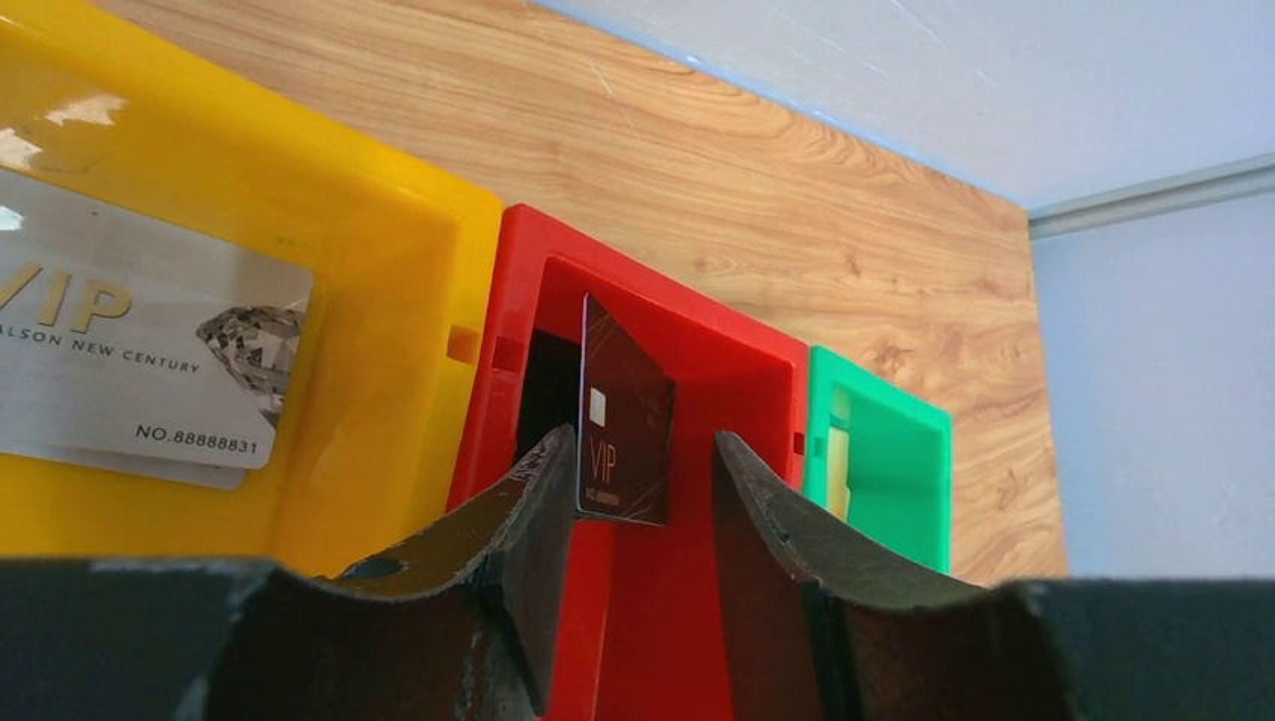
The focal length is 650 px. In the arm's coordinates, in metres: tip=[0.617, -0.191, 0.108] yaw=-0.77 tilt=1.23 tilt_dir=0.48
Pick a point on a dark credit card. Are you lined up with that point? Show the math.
Dark credit card: at (626, 386)
Going straight down, the gripper lands at: (589, 448)
Gap right in the image ≈ 0.019 m
Gap up in the image ≈ 0.020 m
Image right, in the arm's axes = (cos(yaw), sin(yaw)) = (cos(-0.77), sin(-0.77)) = (0.718, -0.696)
Image up, in the arm's axes = (-sin(yaw), cos(yaw)) = (0.696, 0.718)
Move = gap right × image right + gap up × image up = 0.019 × (0.718, -0.696) + 0.020 × (0.696, 0.718) = (0.028, 0.001) m
New position = tip + move = (0.617, -0.191) + (0.028, 0.001) = (0.645, -0.190) m
Distance to move = √(0.028² + 0.001²) = 0.028 m
Lined up (within 0.02 m)? 0.028 ≥ 0.02, so no
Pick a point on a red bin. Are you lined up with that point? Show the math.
Red bin: at (639, 667)
Going straight down, the gripper lands at: (589, 448)
Gap right in the image ≈ 0.064 m
Gap up in the image ≈ -0.069 m
Image right, in the arm's axes = (cos(yaw), sin(yaw)) = (cos(-0.77), sin(-0.77)) = (0.718, -0.696)
Image up, in the arm's axes = (-sin(yaw), cos(yaw)) = (0.696, 0.718)
Move = gap right × image right + gap up × image up = 0.064 × (0.718, -0.696) + (-0.069) × (0.696, 0.718) = (-0.002, -0.094) m
New position = tip + move = (0.617, -0.191) + (-0.002, -0.094) = (0.615, -0.285) m
Distance to move = √((-0.002)² + (-0.094)²) = 0.094 m
Lined up (within 0.02 m)? 0.094 ≥ 0.02, so no
